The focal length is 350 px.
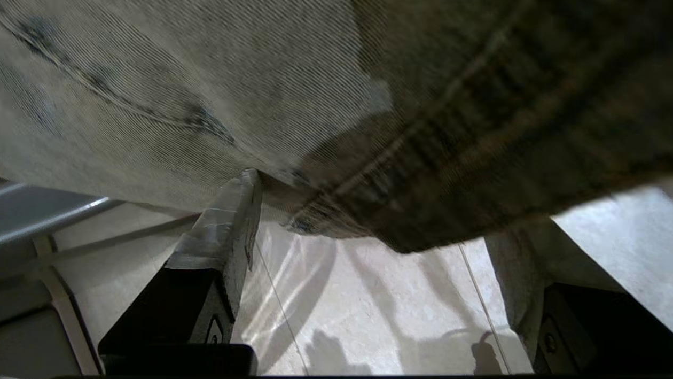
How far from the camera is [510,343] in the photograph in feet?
1.376

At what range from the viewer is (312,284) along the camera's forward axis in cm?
56.6

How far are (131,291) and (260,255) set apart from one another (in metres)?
0.450

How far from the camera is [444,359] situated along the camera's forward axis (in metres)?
0.467

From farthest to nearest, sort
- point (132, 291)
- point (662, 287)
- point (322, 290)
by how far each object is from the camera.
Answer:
1. point (132, 291)
2. point (322, 290)
3. point (662, 287)

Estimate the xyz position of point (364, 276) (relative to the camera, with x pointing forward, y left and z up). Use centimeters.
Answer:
(51.1, -4.2, -12.8)

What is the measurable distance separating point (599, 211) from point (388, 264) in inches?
10.05

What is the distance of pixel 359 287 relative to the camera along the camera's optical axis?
0.519 meters

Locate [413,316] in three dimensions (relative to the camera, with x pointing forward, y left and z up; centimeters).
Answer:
(48.0, -10.8, -17.7)

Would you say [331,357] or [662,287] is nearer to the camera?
[662,287]

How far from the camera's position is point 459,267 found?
437mm

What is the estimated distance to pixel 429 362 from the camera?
480 millimetres

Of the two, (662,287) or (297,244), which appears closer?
(662,287)

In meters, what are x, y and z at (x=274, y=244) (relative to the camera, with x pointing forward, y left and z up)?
(0.593, 0.107, -0.095)

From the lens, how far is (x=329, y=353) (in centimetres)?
57.3

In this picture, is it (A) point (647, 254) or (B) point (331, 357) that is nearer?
(A) point (647, 254)

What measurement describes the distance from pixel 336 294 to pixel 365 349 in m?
0.094

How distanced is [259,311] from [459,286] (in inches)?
14.89

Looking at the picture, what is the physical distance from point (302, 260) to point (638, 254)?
16.87 inches

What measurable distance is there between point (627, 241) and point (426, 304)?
0.237 meters

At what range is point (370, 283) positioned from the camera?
1.667ft

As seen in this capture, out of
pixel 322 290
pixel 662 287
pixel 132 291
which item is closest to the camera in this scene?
pixel 662 287

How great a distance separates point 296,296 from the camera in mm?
588
